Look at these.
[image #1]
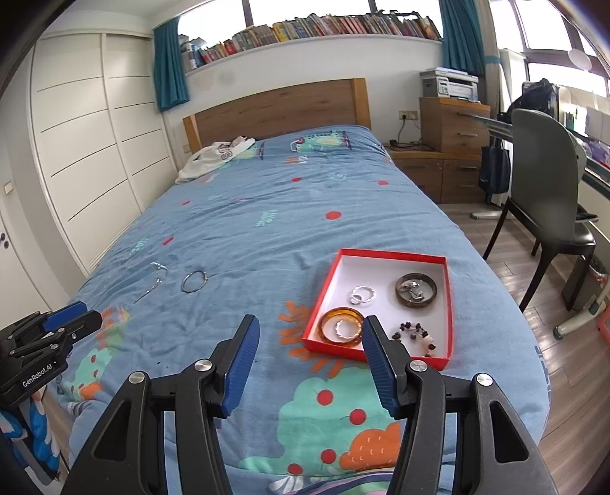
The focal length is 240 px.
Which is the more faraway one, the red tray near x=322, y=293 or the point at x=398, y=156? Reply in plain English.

From the camera's viewpoint, the farther of the red tray near x=322, y=293 and the point at x=398, y=156 is the point at x=398, y=156.

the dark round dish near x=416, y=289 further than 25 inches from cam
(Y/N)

N

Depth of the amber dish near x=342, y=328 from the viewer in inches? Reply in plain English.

Measured from the camera, the amber dish near x=342, y=328 is 13.8 inches away.

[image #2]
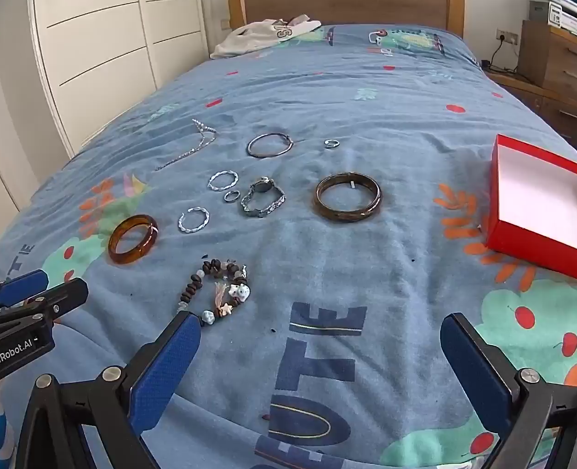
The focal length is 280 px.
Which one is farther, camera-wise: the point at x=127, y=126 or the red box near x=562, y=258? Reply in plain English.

In terms of distance to the camera, between the point at x=127, y=126 and the red box near x=562, y=258 the larger belongs to the point at x=127, y=126.

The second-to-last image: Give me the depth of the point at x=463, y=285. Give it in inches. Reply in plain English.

The distance between the camera and the point at x=463, y=285 comes out to 14.2 inches.

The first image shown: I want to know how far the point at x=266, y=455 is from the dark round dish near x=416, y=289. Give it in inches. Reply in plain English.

The distance of the point at x=266, y=455 from the dark round dish near x=416, y=289 is about 13.5 inches.

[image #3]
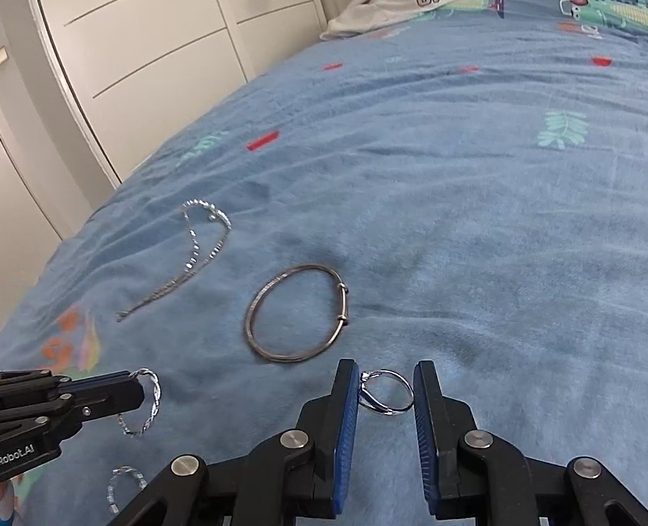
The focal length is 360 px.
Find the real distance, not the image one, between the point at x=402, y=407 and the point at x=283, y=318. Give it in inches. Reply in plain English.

Taking depth into account, the point at x=402, y=407 and the point at x=283, y=318 are 3.8 inches apart.

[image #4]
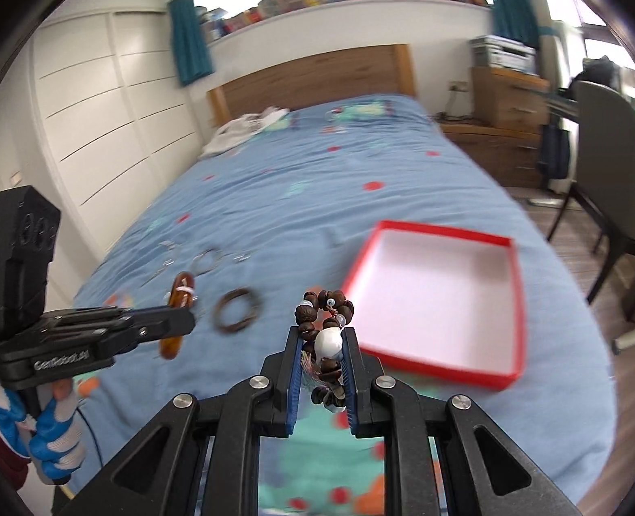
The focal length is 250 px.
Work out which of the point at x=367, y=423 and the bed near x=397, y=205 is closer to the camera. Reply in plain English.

In the comparison between the point at x=367, y=423 and the bed near x=397, y=205, the closer to the camera is the point at x=367, y=423.

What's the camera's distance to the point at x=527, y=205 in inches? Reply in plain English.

The distance between the lens and the point at x=527, y=205 is 45.3 inches.

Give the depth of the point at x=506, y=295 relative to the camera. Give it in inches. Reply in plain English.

The z-distance from the camera to the point at x=506, y=295 is 9.6 inches.

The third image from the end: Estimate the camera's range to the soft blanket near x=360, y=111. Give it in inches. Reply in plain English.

The distance between the camera and the soft blanket near x=360, y=111 comes out to 18.5 inches.

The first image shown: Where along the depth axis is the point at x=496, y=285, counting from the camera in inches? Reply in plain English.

The point at x=496, y=285 is at a depth of 13.7 inches.

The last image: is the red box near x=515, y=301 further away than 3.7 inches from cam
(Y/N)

Y

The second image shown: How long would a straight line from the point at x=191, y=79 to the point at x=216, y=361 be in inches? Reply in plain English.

The distance separating the point at x=191, y=79 and the point at x=216, y=361 is roughly 42.6 inches.

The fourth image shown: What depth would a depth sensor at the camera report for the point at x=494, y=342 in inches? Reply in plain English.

From the lens, the point at x=494, y=342 is about 8.3 inches away.

